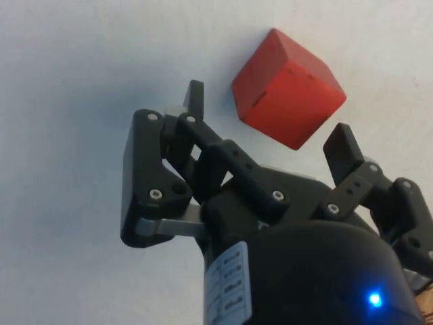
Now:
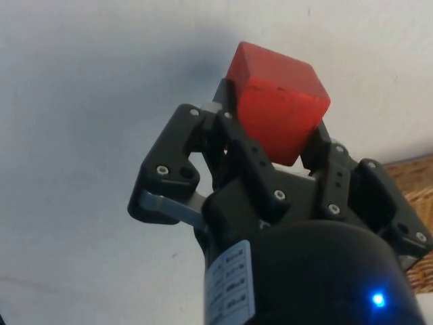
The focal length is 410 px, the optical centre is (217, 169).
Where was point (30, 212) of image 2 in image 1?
[51, 295]
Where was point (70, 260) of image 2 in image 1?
out of view
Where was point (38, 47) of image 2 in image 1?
[63, 161]
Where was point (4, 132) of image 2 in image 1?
[28, 230]
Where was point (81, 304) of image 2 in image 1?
out of view
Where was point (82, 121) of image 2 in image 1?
[103, 218]
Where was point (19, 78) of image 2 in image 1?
[44, 186]
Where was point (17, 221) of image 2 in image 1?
[38, 302]
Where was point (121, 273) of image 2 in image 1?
out of view
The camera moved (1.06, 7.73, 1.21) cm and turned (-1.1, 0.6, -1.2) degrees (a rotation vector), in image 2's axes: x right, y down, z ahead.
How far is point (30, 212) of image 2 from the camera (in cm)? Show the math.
Same point in image 1: (51, 295)
Lens distortion: small
Corrected for the turn = (51, 295) rotated by (1.1, -0.6, 1.2) degrees = (44, 283)
Disparity in y = 283 - 212 = 71 px
Pixels from centre = 283 - 169 = 114 px
Depth = (focal length · move down - pixels from centre · move ahead) / disparity = (410 · 7.73 - 114 · 1.21) / 71 = (3169.3 - 137.94) / 71 = 3031.36 / 71 = 42.7 cm
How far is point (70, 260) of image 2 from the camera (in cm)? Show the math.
Same point in image 1: out of view, so can't triangulate
Depth ≈ 49.0 cm
